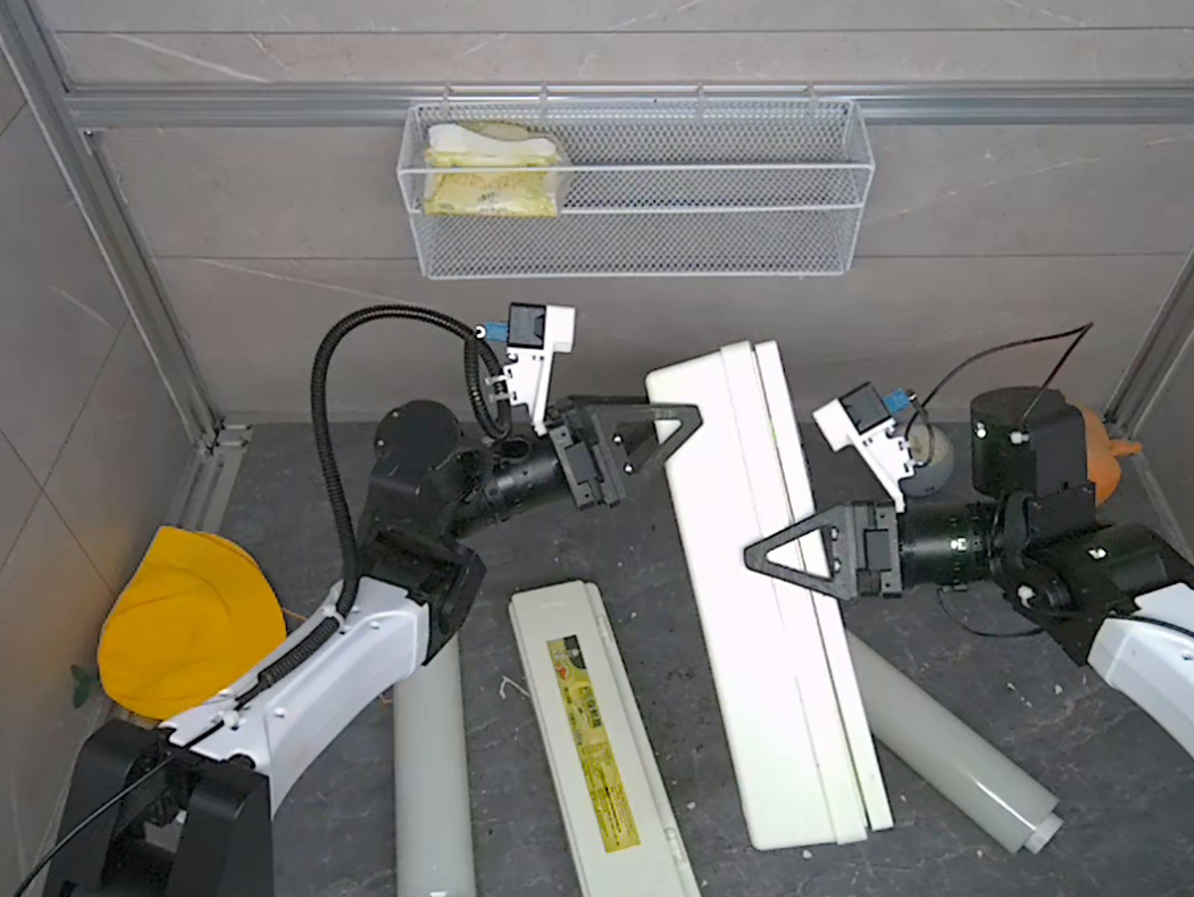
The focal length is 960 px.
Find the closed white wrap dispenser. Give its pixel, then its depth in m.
(636, 877), 0.792 m
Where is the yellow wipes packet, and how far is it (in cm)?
(473, 171), 88.6 cm
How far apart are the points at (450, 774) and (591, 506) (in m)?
0.361
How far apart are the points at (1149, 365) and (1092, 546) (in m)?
0.727
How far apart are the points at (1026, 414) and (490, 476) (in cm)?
35.2
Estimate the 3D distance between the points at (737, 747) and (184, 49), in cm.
81.0
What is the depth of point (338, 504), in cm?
63.6
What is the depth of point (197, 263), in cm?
108.8
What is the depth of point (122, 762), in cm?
46.2
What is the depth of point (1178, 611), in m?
0.534
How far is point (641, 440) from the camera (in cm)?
75.5
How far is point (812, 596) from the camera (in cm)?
64.1
